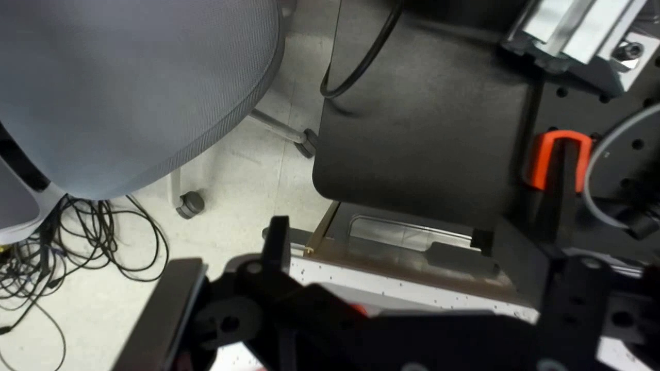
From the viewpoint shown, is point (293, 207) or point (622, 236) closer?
point (622, 236)

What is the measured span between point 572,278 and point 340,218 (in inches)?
18.66

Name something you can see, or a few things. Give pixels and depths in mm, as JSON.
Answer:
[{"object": "black board", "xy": [422, 133], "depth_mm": 252}, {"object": "grey chair", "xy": [134, 87], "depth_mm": 572}]

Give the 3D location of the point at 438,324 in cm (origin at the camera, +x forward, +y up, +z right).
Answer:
(9.2, -3.4, 2.6)

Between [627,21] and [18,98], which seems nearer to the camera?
[627,21]

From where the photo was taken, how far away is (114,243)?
3.780 feet

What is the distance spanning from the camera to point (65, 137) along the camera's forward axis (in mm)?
605

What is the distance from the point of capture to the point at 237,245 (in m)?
1.080

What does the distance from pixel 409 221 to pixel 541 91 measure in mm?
349

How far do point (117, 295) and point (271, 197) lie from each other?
23.81 inches

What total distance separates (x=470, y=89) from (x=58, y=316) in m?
1.459

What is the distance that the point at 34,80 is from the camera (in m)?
0.602

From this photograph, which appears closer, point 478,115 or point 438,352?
point 438,352

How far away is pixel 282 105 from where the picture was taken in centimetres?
99.3

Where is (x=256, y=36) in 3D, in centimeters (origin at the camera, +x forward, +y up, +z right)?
(54.1, 21.3, -10.6)

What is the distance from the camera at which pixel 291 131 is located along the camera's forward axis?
0.898 metres

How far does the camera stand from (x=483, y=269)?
1.623ft

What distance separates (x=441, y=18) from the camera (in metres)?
0.238
